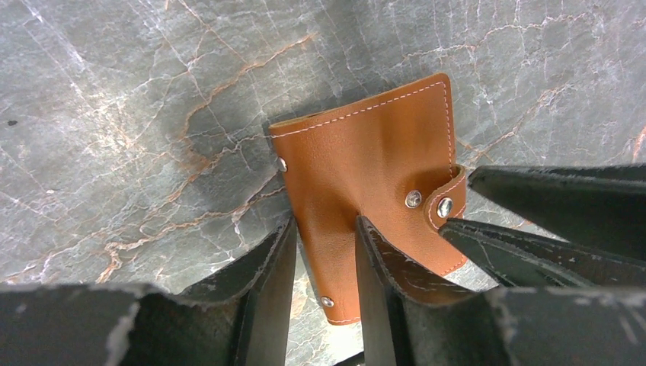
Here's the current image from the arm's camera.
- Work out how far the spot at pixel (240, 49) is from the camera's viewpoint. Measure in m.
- 0.123m
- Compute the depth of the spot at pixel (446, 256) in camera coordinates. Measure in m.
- 0.176m
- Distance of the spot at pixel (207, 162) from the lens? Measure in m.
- 0.131m
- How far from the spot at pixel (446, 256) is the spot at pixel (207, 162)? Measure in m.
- 0.129m
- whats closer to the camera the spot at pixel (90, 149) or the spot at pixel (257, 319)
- the spot at pixel (257, 319)
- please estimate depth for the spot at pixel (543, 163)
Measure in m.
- 0.204m
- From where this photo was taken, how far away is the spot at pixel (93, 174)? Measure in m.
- 0.118m
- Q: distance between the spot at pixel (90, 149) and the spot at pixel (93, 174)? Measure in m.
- 0.009m
